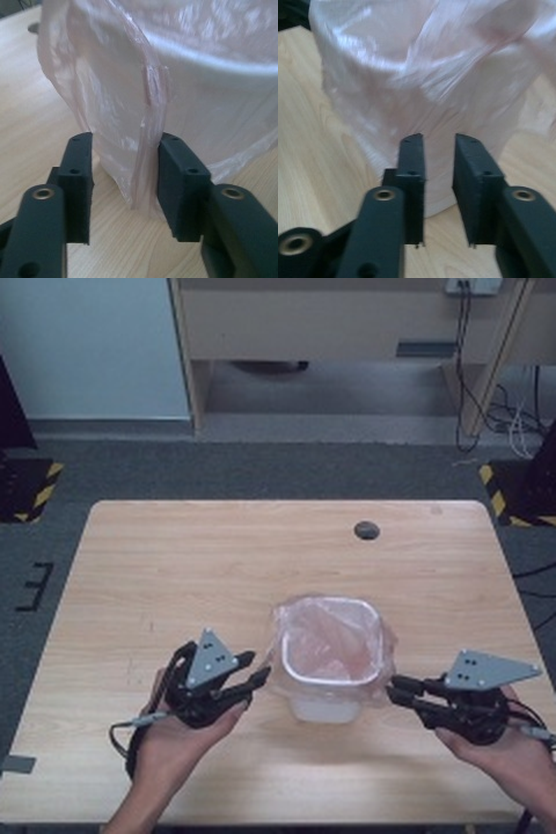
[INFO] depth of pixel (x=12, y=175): 0.230 meters
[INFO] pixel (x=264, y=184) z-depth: 0.258 meters
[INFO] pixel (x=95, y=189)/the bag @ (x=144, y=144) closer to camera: the bag @ (x=144, y=144)
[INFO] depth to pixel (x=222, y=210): 0.066 meters
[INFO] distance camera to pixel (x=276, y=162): 0.277 meters
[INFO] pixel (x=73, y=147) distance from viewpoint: 0.089 meters
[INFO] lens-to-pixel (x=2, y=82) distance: 0.322 meters
